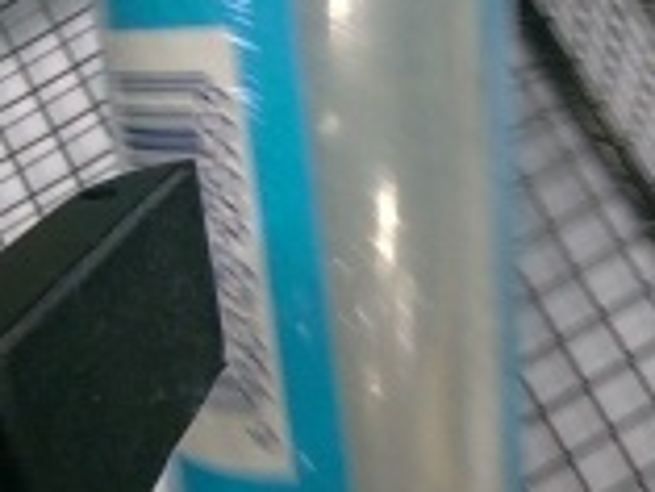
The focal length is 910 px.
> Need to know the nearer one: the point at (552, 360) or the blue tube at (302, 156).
The blue tube at (302, 156) is closer.
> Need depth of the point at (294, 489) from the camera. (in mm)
I'd estimate 124 millimeters.
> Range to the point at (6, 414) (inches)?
Looks like 2.8 inches.
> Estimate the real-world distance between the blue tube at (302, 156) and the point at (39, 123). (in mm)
About 168 millimeters apart.
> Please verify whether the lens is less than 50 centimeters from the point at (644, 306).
yes
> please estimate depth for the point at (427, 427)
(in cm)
It's 11.9 centimeters away.
